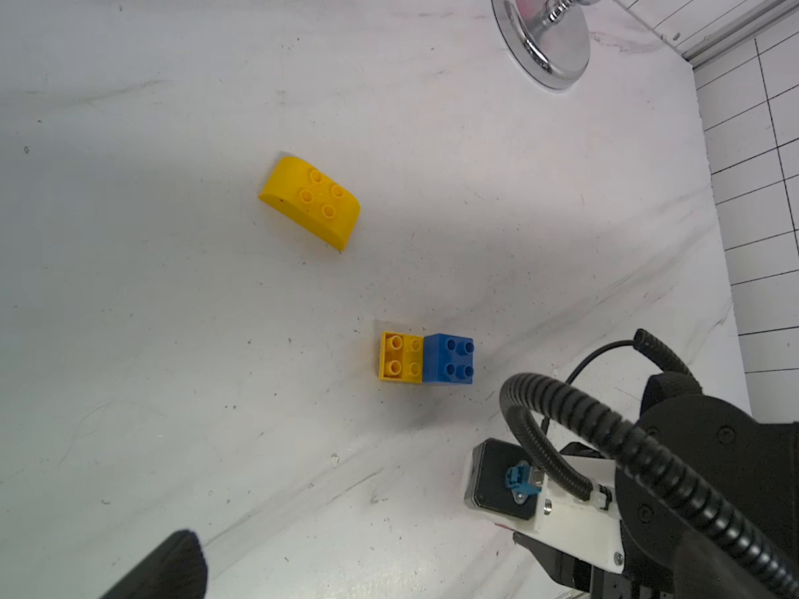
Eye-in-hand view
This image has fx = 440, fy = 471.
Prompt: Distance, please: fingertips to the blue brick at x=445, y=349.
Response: 8.4 in

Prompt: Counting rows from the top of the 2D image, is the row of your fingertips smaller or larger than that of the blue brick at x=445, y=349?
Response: larger

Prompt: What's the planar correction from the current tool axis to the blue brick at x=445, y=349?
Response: right by 0.1 in, then down by 3.0 in

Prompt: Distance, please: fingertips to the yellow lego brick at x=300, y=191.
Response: 9.6 in

